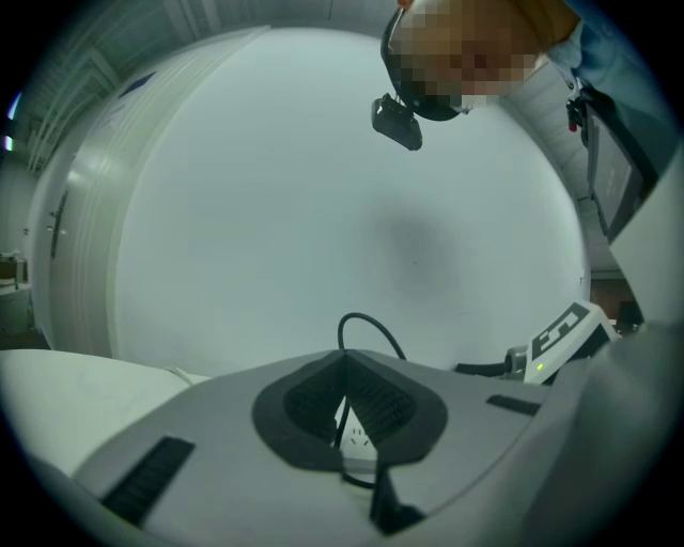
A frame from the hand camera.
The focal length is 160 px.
Operator: Work out how far the spot at column 468, row 223 is from the spot at column 311, row 234. [meters] Return JSON.
Robot: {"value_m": 0.309}
Operator: Measure the spot at column 282, row 269 to the spot at column 301, row 246, straight line. [meters] Return JSON.
Robot: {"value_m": 0.046}
Operator: Report the point-to-point distance between the spot at column 394, row 200 and the spot at column 360, row 189. [meters] Return JSON.
Robot: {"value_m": 0.061}
Operator: How much distance separates the camera from the spot at column 311, row 234, in meters? Return JSON.
Robot: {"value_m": 0.238}
Operator: What distance is the spot at column 360, row 189 from the camera at, in meters? Return JSON.
Robot: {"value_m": 0.244}
Operator: From the camera, how far is the spot at column 282, row 269, in meters? Return JSON.
Robot: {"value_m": 0.236}
Operator: Is the spot at column 223, row 276 at a shallower depth than the spot at column 468, row 223? Return JSON.
Robot: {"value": true}
